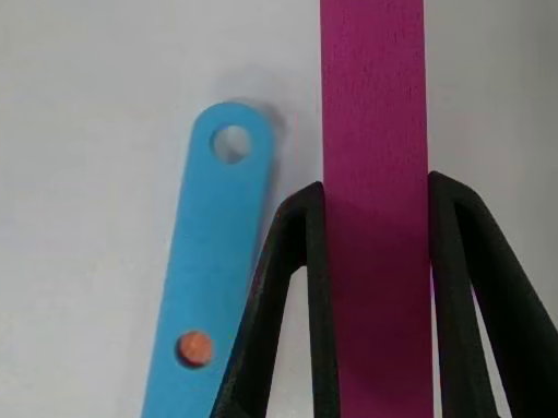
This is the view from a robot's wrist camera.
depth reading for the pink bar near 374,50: 12.4 cm
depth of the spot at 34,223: 18.9 cm
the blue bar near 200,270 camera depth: 17.1 cm
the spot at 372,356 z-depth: 12.2 cm
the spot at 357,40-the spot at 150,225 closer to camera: the spot at 357,40
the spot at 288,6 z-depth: 18.3 cm
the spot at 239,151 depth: 17.6 cm
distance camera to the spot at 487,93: 17.5 cm
